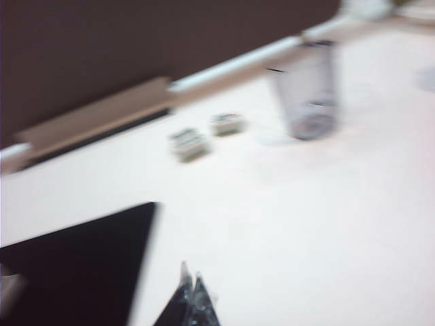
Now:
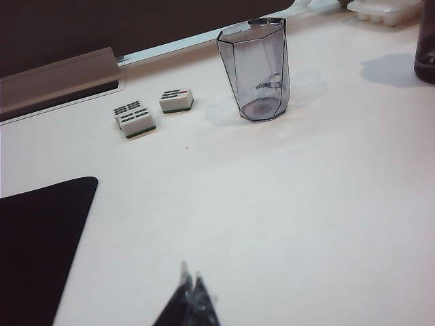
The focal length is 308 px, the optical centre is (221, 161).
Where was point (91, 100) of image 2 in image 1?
[147, 127]
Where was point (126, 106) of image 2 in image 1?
[180, 131]
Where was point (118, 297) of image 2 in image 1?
hidden
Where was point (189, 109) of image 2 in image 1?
[240, 130]
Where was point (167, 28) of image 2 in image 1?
[215, 53]
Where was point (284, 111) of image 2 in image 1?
[334, 128]
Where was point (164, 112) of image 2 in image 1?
[215, 135]
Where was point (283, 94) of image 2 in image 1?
[333, 111]
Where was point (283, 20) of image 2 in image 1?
[329, 39]
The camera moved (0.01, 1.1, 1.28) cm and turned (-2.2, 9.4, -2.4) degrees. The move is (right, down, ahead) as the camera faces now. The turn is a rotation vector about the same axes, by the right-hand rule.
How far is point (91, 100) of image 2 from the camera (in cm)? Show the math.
In image 1: (147, 127)
Lens distortion: small
With the camera's turn undone = (147, 127) rotated by (2.2, -9.4, 2.4) degrees = (92, 108)
Shift in y = 108 − 100 = 8 px, too small to triangulate
Depth by eye ≈ 57.4 cm
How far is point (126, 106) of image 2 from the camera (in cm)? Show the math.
In image 1: (180, 131)
Lens distortion: small
With the camera's turn undone = (180, 131) rotated by (2.2, -9.4, 2.4) degrees = (128, 115)
Shift in y = 115 − 106 = 9 px, too small to triangulate
Depth by eye ≈ 46.0 cm
